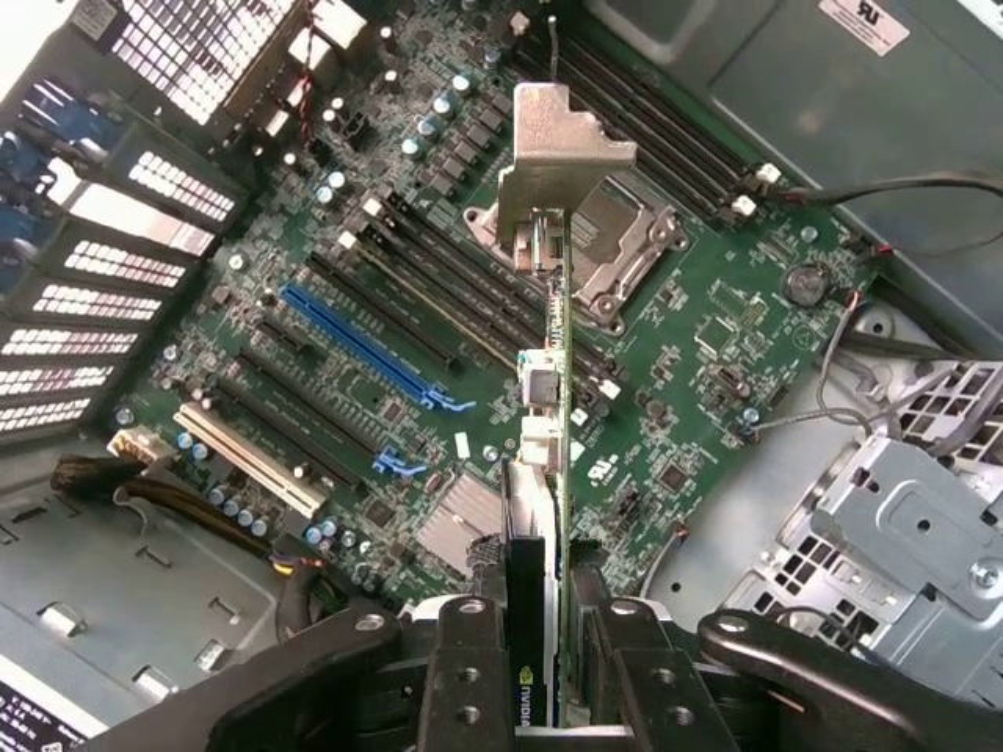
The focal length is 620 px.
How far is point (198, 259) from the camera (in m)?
0.31
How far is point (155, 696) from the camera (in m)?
0.21
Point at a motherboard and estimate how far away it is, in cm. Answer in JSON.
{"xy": [333, 392], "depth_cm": 32.3}
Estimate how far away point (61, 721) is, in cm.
18.4
